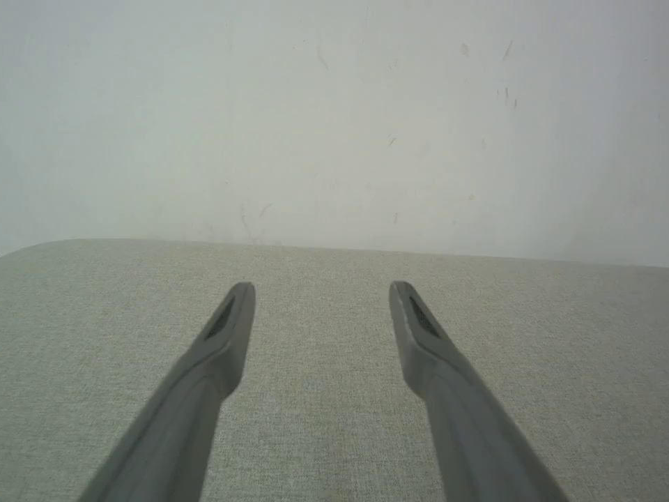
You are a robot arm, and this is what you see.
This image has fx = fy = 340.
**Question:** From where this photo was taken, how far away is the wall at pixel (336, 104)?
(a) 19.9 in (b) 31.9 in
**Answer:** (a) 19.9 in

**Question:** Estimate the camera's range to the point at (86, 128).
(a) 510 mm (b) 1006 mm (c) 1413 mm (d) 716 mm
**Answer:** (a) 510 mm

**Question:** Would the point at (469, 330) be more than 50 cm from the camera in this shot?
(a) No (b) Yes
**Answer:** (a) No

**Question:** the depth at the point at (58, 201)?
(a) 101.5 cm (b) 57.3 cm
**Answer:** (b) 57.3 cm

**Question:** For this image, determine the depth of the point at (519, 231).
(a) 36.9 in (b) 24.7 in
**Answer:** (b) 24.7 in

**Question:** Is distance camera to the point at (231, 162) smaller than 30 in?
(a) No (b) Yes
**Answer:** (b) Yes

